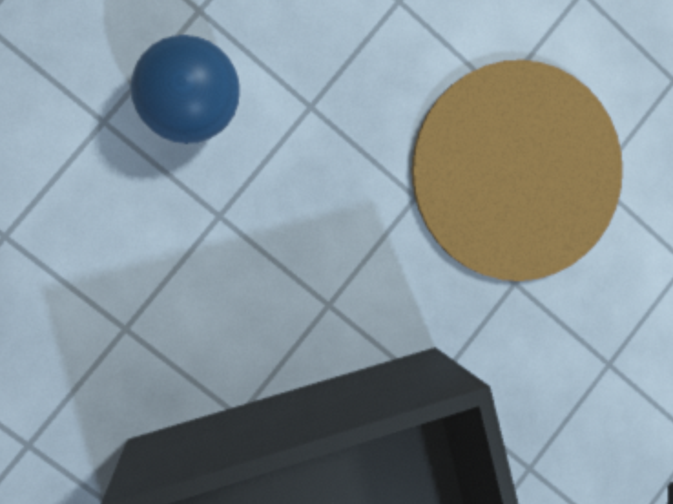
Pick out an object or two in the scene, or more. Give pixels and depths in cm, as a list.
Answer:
- ball [185, 88]: 22.5 cm
- bin [329, 501]: 28.4 cm
- coaster [517, 170]: 28.5 cm

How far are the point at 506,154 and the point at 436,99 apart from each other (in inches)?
1.49

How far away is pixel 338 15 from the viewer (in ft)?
0.890

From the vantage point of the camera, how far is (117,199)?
26.3cm

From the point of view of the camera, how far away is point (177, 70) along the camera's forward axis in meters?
0.225

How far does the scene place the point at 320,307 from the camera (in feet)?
0.919

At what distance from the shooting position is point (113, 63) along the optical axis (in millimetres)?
258

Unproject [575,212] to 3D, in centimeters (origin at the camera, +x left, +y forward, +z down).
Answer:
(-10.4, 29.1, -1.7)

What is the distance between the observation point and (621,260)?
0.987 ft

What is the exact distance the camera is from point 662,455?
0.312 meters

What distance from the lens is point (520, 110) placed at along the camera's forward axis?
0.283 meters

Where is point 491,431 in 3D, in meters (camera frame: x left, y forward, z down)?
(-0.053, 0.232, 0.061)
